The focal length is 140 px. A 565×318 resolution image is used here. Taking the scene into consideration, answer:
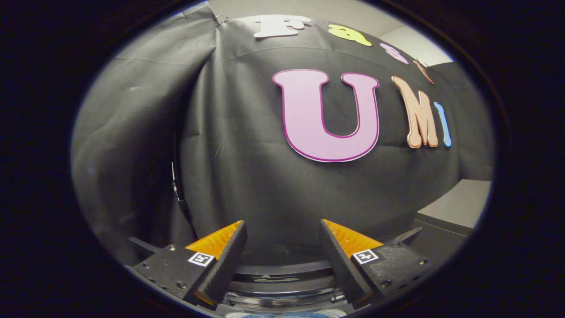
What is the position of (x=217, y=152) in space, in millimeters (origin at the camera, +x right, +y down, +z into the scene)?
(-158, -33, 303)

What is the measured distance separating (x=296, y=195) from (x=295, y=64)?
15.50 inches

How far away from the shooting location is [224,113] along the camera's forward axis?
0.301 m

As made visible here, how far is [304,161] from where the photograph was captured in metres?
0.319

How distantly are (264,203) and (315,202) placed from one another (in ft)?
0.382

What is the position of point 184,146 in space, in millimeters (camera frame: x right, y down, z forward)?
(-256, -53, 297)

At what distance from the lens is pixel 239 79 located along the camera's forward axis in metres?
0.300

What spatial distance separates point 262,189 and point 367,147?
0.926ft

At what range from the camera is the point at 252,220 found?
0.314 metres

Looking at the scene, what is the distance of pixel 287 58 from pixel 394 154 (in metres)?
0.444

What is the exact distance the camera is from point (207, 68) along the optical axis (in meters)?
0.271

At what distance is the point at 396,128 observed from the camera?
0.332 metres

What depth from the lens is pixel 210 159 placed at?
0.989ft

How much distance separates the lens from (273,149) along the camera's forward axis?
1.037 feet

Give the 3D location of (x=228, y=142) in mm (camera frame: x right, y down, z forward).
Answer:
(-132, -57, 307)

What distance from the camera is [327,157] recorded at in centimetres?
32.0

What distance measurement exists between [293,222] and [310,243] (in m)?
0.087

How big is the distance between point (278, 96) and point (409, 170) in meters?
0.472
